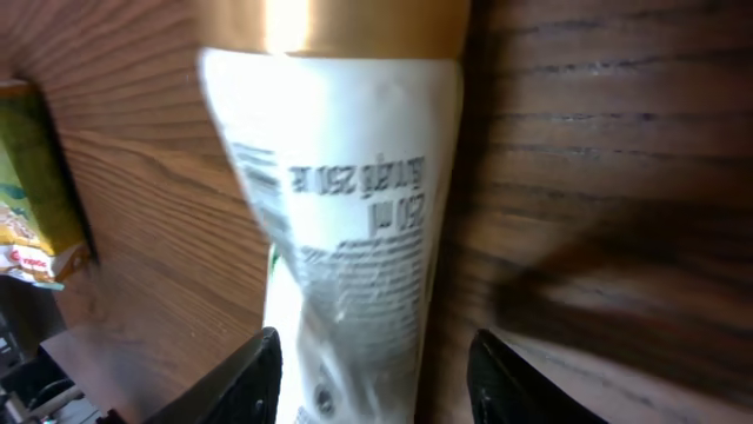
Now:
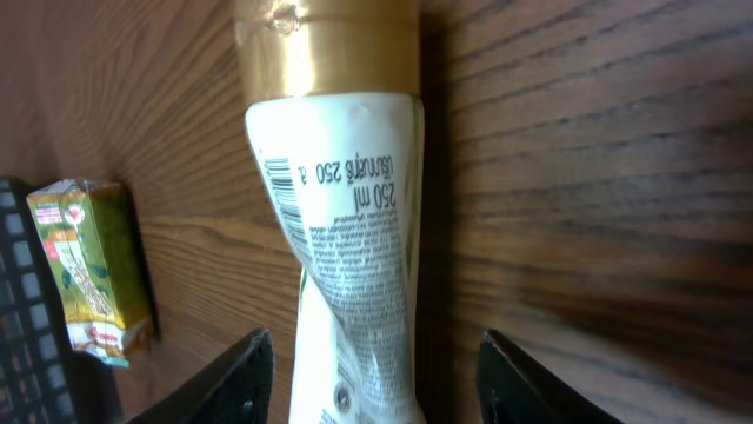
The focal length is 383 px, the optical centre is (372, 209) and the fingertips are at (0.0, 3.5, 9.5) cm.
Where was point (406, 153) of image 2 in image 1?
[443, 148]
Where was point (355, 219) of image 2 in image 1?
[369, 245]
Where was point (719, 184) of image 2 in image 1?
out of view
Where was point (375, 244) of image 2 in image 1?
[392, 275]
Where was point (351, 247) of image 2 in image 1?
[359, 280]
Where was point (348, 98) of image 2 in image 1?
[372, 67]
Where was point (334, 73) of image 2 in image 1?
[351, 22]
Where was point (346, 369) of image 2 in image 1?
[333, 377]
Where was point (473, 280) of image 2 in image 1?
[479, 278]
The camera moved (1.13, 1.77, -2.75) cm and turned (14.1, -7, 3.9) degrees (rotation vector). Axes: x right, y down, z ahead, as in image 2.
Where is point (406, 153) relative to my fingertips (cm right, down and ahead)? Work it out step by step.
In image 1: (443, 148)
Lens distortion: small
With the camera's turn undone = (443, 148) rotated by (-14.1, 7, -3.9) degrees = (491, 236)
Disparity in x = 491 - 406 = 85 px
Pixels from centre = 491 - 372 = 119 px
Depth = (focal length × move right - pixels from centre × move ahead) / disparity = (383 × 1.13 - 119 × (-2.75)) / 85 = (432.79 - (-327.25)) / 85 = 760.04 / 85 = 8.9 cm
Right of the camera = (x - centre x) × depth / focal length = (406 - 372) × 8.9 / 383 = 0.8 cm
Down from the camera = (y - centre y) × depth / focal length = (153 - 209) × 8.9 / 383 = -1.3 cm
From the fingertips = (right, down, depth) - fingertips = (0.8, -1.3, 8.9) - (0.0, 3.5, 9.5) = (0.8, -4.8, -0.6) cm
Between the fingers? no
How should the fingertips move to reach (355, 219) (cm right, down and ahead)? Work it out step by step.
In image 1: (369, 245)
Lens distortion: small
With the camera's turn undone = (369, 245) rotated by (-14.1, 7, -3.9) degrees = (423, 344)
Disparity in y = 344 - 219 = 125 px
Pixels from centre = 344 - 209 = 135 px
Depth = (focal length × move down - pixels from centre × move ahead) / disparity = (383 × 1.77 - 135 × (-2.75)) / 125 = (677.91 - (-371.25)) / 125 = 1049.16 / 125 = 8.4 cm
Right of the camera = (x - centre x) × depth / focal length = (355 - 372) × 8.4 / 383 = -0.4 cm
Down from the camera = (y - centre y) × depth / focal length = (219 - 209) × 8.4 / 383 = 0.2 cm
From the fingertips = (right, down, depth) - fingertips = (-0.4, 0.2, 8.4) - (0.0, 3.5, 9.5) = (-0.4, -3.3, -1.1) cm
Between the fingers? no
